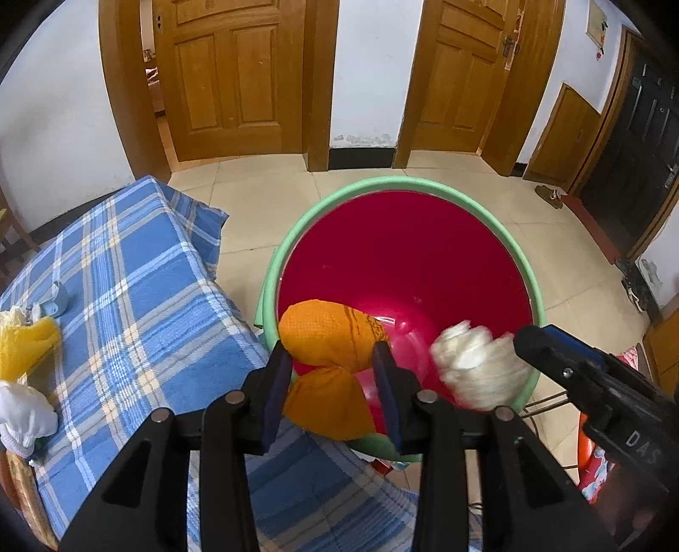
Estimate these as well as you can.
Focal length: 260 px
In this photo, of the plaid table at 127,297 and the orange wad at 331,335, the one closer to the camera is the orange wad.
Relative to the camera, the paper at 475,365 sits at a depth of 14.2 centimetres.
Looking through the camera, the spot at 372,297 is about 39.7 centimetres away.
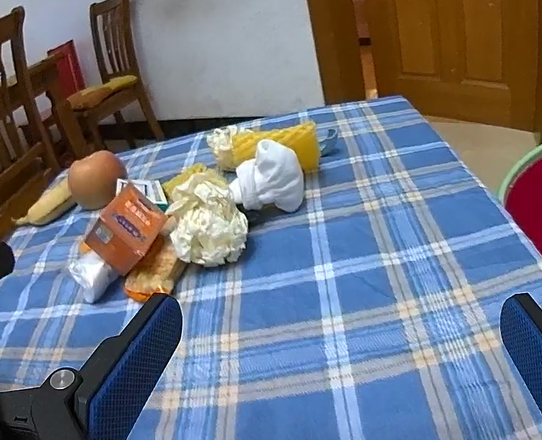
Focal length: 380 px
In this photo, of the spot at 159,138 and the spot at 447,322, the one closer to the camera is the spot at 447,322.
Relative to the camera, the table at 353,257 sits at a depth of 27.0 centimetres.
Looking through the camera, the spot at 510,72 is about 124.4 centimetres away.
